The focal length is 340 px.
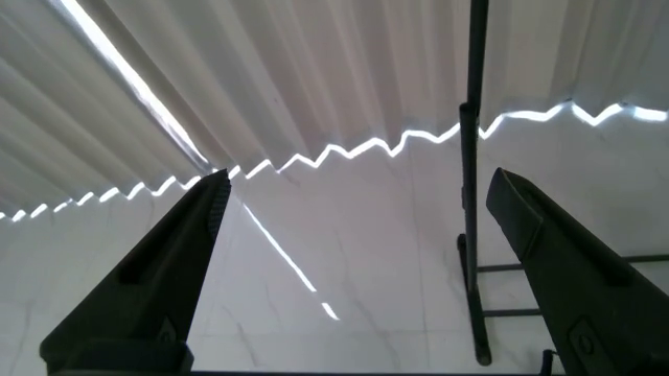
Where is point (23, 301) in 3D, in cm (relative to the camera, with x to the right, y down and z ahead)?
(-144.0, 51.4, 158.6)

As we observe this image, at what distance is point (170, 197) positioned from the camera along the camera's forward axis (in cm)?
171.4

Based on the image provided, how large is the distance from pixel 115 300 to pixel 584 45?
1.473m

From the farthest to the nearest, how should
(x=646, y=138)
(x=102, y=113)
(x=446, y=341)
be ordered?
(x=102, y=113) > (x=646, y=138) > (x=446, y=341)

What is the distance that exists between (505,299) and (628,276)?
1.000 meters

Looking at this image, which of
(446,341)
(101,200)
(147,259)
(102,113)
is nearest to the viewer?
(147,259)

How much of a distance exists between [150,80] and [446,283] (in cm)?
127.7

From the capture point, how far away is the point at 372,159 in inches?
58.93

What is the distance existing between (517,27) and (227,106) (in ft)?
3.526

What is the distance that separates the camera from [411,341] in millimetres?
1016

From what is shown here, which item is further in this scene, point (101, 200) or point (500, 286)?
point (101, 200)

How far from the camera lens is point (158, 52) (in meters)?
1.178

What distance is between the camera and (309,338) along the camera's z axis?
1.108 m

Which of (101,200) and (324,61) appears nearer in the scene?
(324,61)

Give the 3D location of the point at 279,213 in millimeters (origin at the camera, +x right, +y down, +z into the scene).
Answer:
(-220, 96, 1468)

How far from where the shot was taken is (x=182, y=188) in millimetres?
1715

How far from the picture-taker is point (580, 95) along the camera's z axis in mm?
1273

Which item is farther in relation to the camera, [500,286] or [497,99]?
[497,99]

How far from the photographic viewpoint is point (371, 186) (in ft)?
4.627

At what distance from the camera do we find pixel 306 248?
4.347ft

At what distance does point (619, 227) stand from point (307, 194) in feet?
3.578

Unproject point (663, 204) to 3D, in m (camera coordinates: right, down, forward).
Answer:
(1.022, 0.038, 1.035)

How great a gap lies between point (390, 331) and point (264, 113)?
0.950 metres
